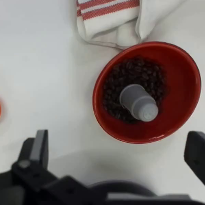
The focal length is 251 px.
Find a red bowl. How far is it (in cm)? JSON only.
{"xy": [180, 90], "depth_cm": 41.2}
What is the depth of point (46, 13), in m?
0.376
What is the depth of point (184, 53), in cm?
35.1
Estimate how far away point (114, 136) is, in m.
0.398
